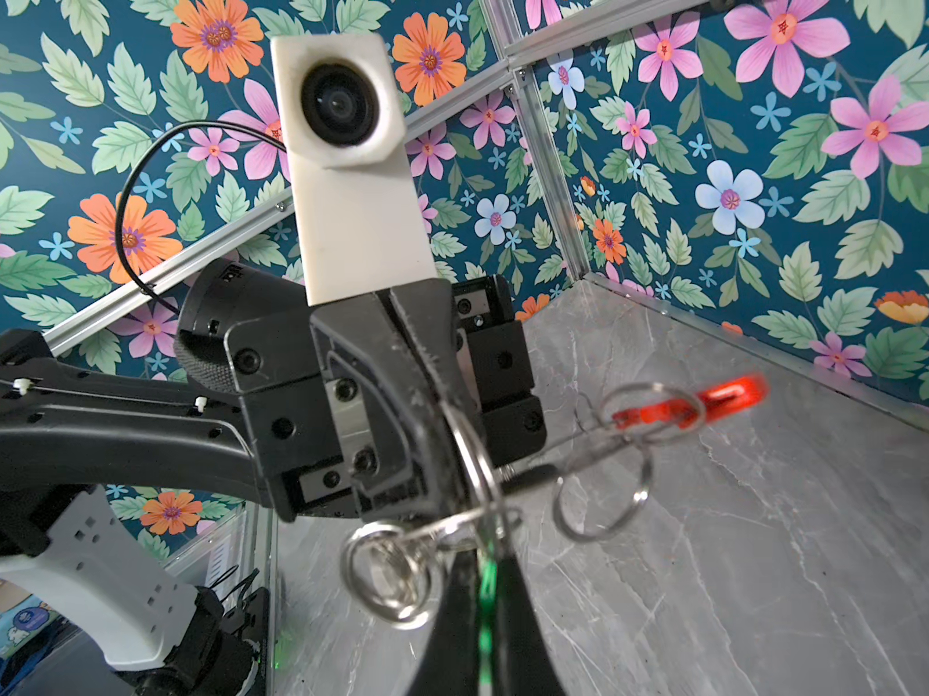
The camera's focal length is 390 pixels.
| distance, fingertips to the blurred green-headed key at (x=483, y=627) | 0.026 metres. |
